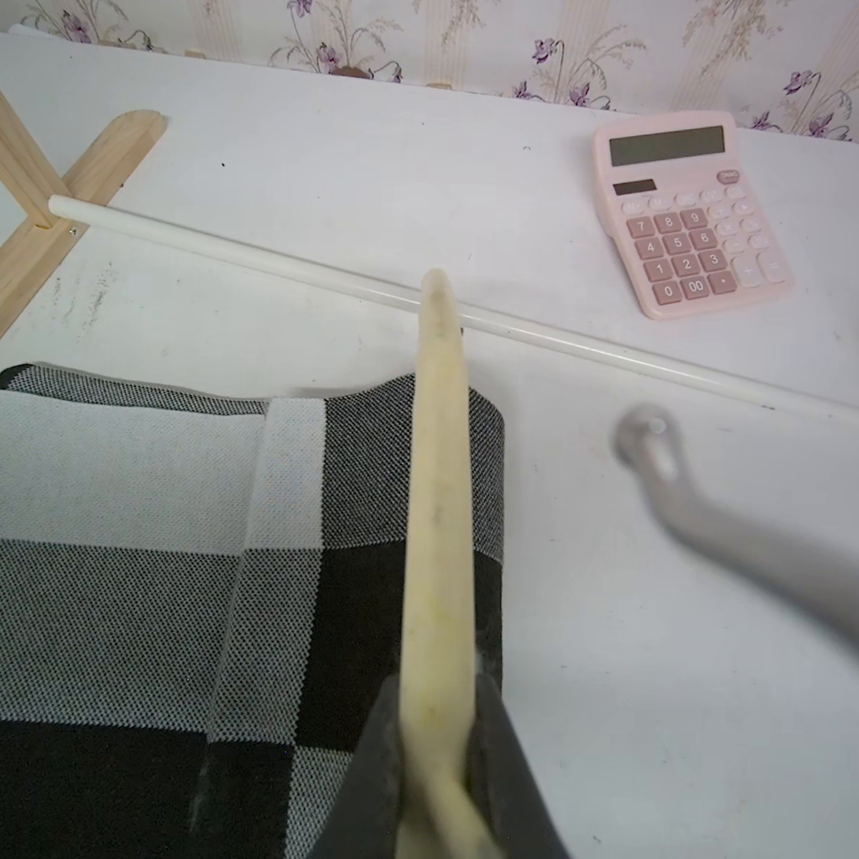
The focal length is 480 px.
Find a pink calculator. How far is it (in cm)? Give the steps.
Position in the image: (686, 222)
Edge pixels: (646, 116), (720, 310)
Size in the image = sqrt((720 - 646)**2 + (310 - 116)**2) = 208 px
Actual size ~ 15.2 cm
Depth = focal length * actual size / size in the image = 480 * 15.2 / 208 = 35.1 cm
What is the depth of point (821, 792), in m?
0.23
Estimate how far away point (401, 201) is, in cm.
37.3
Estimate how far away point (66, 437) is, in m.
0.27
